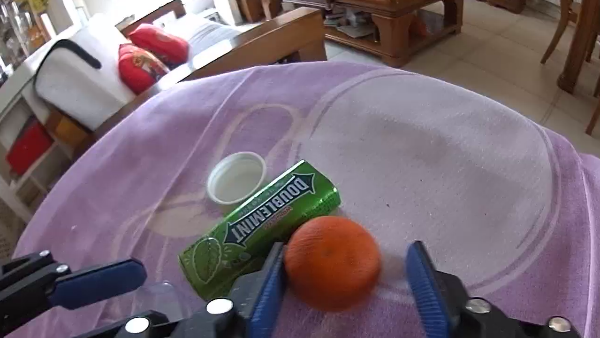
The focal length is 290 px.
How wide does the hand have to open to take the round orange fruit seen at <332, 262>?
0.037m
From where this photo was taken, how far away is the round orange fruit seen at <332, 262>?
0.102m
